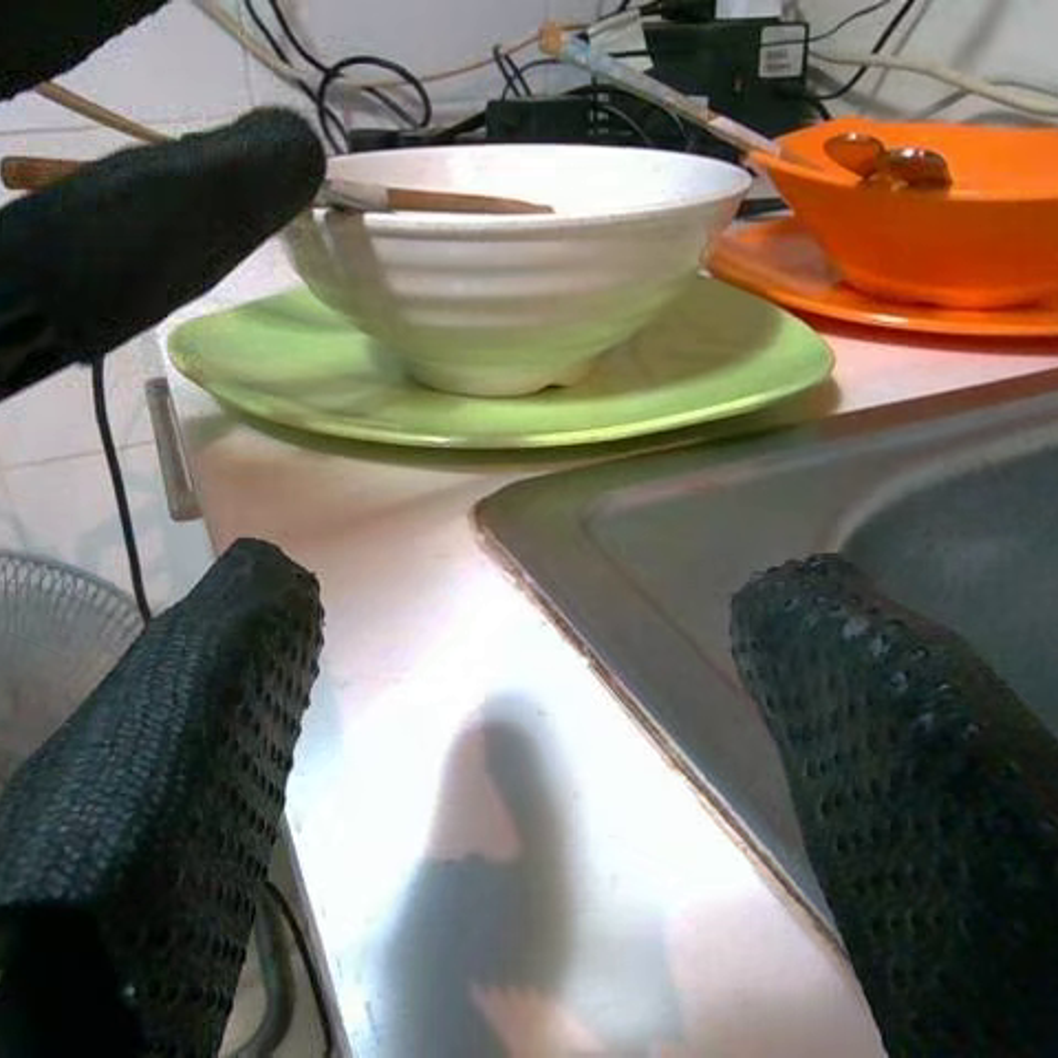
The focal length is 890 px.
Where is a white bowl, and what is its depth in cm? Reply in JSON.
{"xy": [497, 307], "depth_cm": 24.6}
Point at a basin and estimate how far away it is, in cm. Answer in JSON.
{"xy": [1010, 508], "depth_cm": 27.4}
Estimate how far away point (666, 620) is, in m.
0.188
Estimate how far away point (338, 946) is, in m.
0.127
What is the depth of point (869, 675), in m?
0.075
